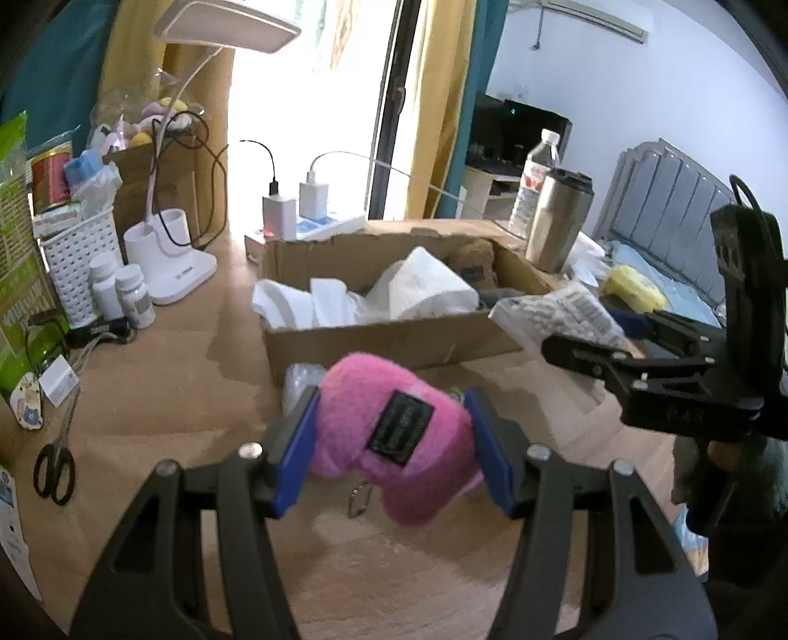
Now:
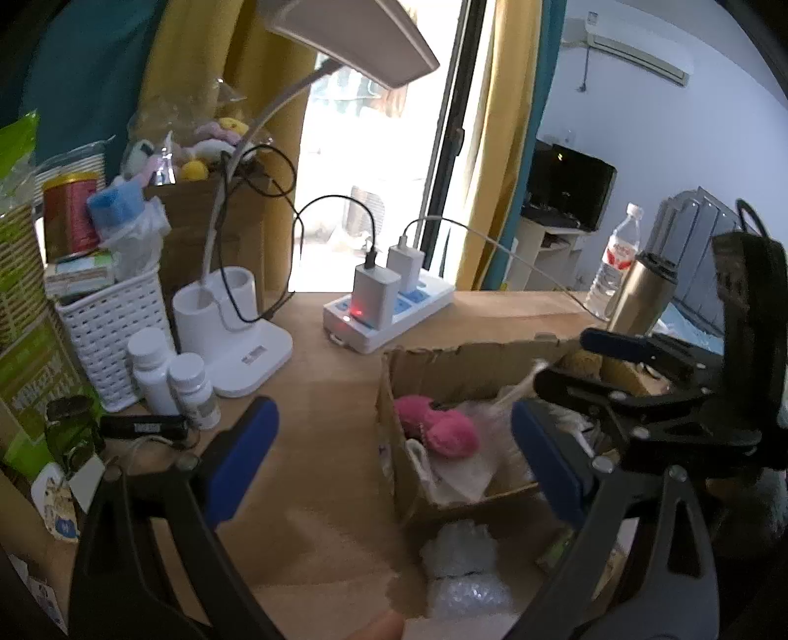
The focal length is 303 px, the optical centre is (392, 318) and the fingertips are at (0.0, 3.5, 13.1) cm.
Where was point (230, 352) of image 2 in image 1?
[166, 272]
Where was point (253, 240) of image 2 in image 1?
[187, 188]
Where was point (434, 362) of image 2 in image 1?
[311, 251]
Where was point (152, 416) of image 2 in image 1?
[104, 321]
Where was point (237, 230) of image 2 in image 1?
[173, 180]
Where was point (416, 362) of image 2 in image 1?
[296, 252]
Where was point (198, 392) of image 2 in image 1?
[135, 290]
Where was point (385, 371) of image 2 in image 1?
[271, 260]
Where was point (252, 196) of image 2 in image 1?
[181, 151]
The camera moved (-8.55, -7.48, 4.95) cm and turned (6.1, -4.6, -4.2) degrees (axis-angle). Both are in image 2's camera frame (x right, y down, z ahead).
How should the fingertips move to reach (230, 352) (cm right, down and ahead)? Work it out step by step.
Same point in image 1: (166, 272)
Lens distortion: too large to triangulate
Depth by eye ≈ 26.2 cm
Right of the camera ≈ -15.7 cm
Down from the camera ≈ 3.3 cm
From the fingertips = (right, down, depth) - fingertips = (-15.7, 3.3, 26.2) - (0.0, 3.5, 13.1) = (-15.7, -0.2, 13.1) cm
Would the fingertips close on that exact spot? no
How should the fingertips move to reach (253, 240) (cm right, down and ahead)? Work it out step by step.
Same point in image 1: (187, 188)
Lens distortion: too large to triangulate
Depth by eye ≈ 29.5 cm
Right of the camera ≈ -15.0 cm
Down from the camera ≈ -8.4 cm
From the fingertips = (right, down, depth) - fingertips = (-15.0, -8.4, 29.5) - (0.0, 3.5, 13.1) = (-15.0, -11.9, 16.4) cm
Would the fingertips close on that exact spot? no
